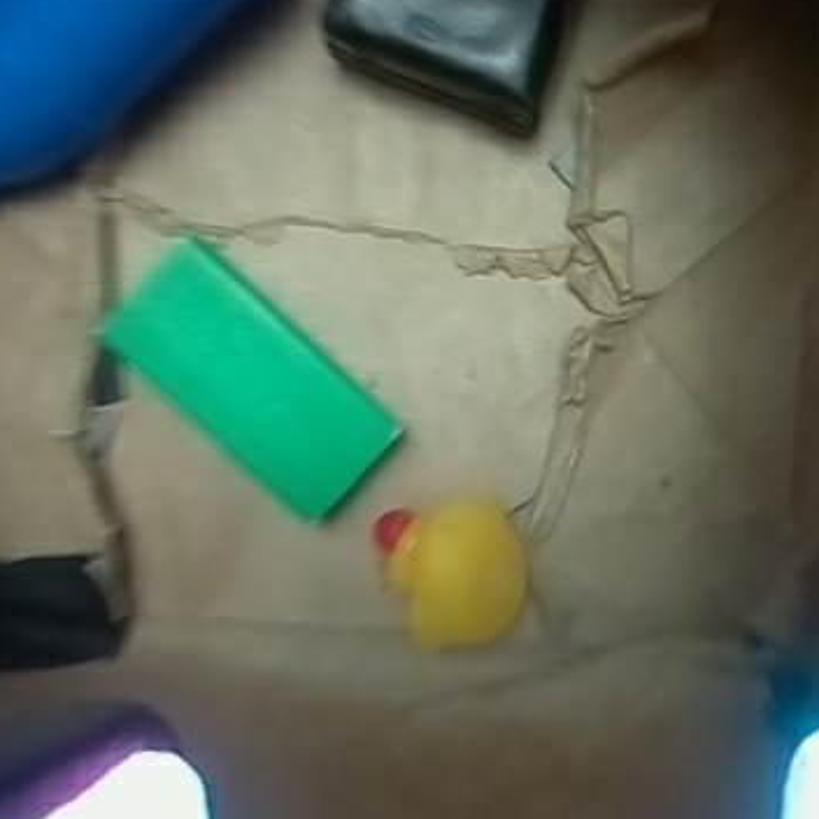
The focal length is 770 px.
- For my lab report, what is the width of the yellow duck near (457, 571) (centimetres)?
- 2.8 cm.
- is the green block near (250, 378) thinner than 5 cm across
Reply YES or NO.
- YES.
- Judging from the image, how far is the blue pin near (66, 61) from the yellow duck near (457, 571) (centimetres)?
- 12.5 cm.
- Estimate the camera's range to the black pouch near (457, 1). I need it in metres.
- 0.144 m.
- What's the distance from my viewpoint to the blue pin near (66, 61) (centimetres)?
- 13.9 cm.
